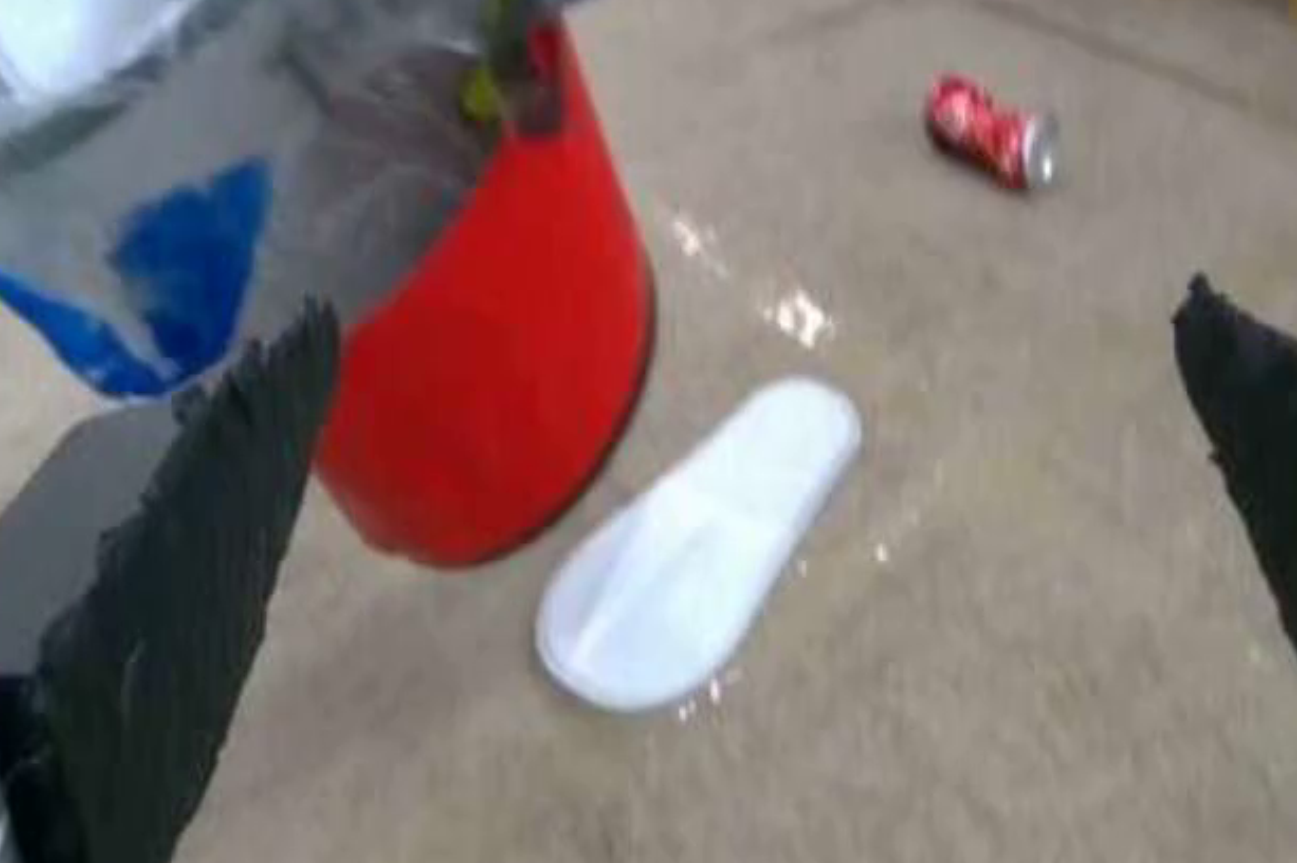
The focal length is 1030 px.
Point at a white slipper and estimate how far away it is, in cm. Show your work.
Pixel: (654, 601)
Edge pixels: (651, 489), (763, 601)
Span in the image = sqrt((763 - 651)^2 + (601 - 489)^2) = 158 px
Actual span: about 9.8 cm
Distance = focal length * actual span / span in the image = 1030 * 9.8 / 158 = 63.9 cm
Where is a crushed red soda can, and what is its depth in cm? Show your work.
Pixel: (1014, 142)
Edge pixels: (924, 105), (1056, 162)
Span in the image = sqrt((1056 - 924)^2 + (162 - 105)^2) = 144 px
Actual span: about 13.3 cm
Distance = focal length * actual span / span in the image = 1030 * 13.3 / 144 = 95.1 cm
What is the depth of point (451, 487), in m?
0.417
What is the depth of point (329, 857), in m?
0.487
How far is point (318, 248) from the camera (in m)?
0.344
